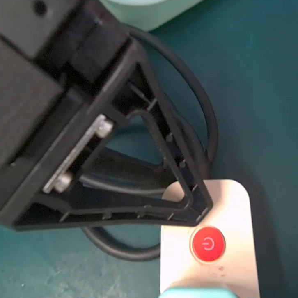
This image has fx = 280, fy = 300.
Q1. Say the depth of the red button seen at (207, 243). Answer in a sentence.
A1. It's 5 inches away.

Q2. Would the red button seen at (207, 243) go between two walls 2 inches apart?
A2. Yes

